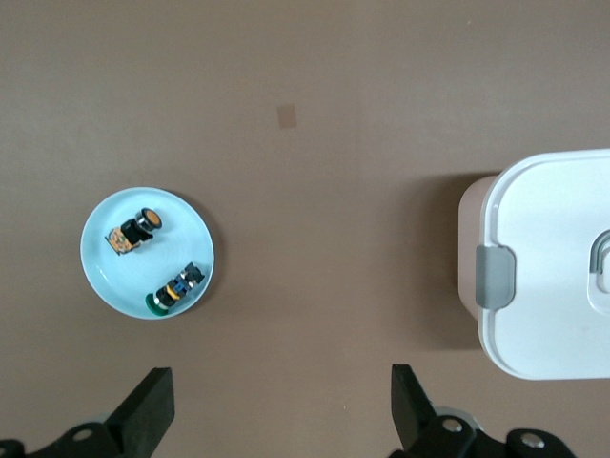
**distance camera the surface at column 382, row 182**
19.9 inches

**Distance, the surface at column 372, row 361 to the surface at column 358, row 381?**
1.5 inches

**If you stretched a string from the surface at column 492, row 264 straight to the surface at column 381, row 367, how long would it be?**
10.2 inches

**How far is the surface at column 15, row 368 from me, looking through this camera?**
21.7 inches

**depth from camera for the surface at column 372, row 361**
21.4 inches

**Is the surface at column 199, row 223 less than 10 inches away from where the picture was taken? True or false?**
False

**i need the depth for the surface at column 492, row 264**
14.3 inches

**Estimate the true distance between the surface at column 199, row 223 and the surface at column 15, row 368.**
14.4 inches

